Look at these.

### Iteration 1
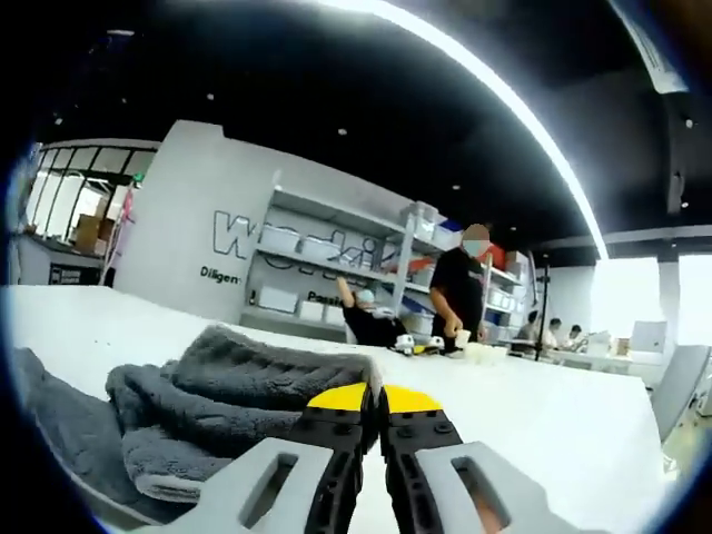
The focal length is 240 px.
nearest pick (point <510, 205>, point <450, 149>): point <450, 149>
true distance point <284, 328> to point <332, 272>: 0.87 m
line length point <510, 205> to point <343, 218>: 2.55 m

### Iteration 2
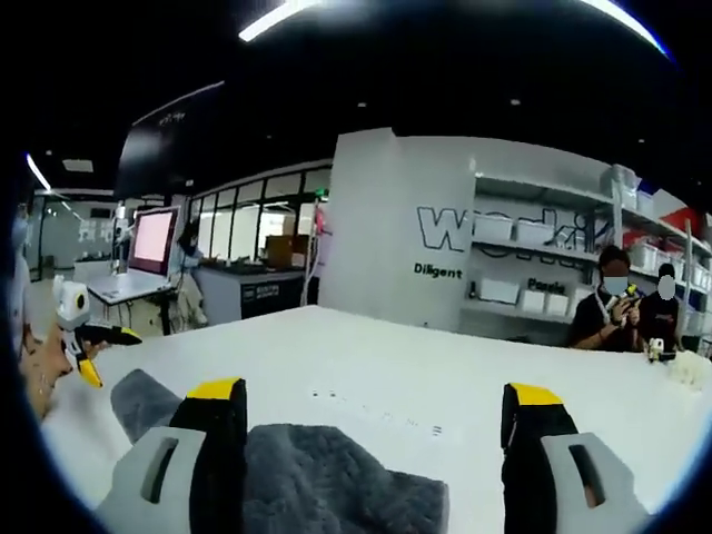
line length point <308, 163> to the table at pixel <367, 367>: 3.93 m
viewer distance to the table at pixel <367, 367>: 0.55 m
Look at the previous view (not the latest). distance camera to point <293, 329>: 2.47 m
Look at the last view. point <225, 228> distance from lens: 4.65 m
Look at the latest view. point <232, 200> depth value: 4.55 m
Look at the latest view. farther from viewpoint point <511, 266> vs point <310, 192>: point <310, 192>
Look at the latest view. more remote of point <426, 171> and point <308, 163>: point <308, 163>
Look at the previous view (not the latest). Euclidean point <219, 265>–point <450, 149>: 2.87 m
